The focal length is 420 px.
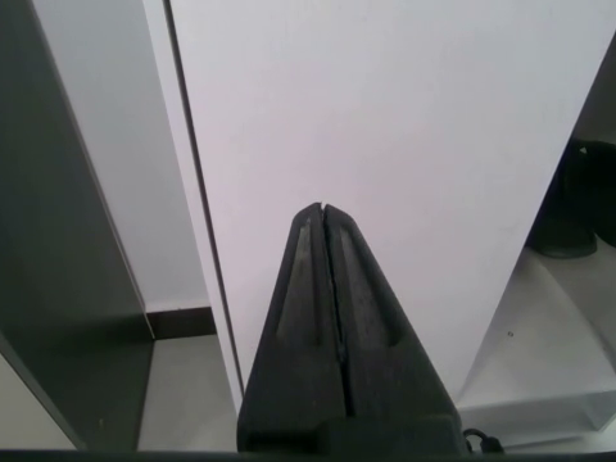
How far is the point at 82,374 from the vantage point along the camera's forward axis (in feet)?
1.40

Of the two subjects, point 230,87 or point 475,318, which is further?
point 475,318

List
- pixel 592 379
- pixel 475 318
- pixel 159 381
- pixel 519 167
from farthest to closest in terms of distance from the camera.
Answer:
pixel 159 381, pixel 592 379, pixel 475 318, pixel 519 167

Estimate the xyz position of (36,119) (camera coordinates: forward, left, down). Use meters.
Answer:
(0.380, 0.257, -0.105)

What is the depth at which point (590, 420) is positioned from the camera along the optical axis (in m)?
0.54

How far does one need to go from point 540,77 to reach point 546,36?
2.2 centimetres

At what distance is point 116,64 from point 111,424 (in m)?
0.41

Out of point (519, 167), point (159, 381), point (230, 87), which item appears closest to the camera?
point (230, 87)

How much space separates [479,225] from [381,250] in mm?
70

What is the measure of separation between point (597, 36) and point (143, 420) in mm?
659

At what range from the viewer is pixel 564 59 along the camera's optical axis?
0.23 metres

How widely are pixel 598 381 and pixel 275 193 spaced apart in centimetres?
47.4

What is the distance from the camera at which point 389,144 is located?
248 millimetres

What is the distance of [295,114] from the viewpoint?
228 mm

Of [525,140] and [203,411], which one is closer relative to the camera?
[525,140]

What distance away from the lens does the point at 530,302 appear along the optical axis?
580 millimetres

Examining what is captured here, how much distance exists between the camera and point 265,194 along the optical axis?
25.7 centimetres

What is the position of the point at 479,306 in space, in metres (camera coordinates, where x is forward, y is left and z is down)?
(0.354, -0.143, 0.063)

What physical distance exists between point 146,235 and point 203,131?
1.290ft

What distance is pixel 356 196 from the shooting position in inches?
10.56

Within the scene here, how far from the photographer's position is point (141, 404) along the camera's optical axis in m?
0.60

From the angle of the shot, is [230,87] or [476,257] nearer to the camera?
[230,87]

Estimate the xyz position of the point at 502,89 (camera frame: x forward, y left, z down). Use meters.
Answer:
(0.236, -0.108, -0.079)
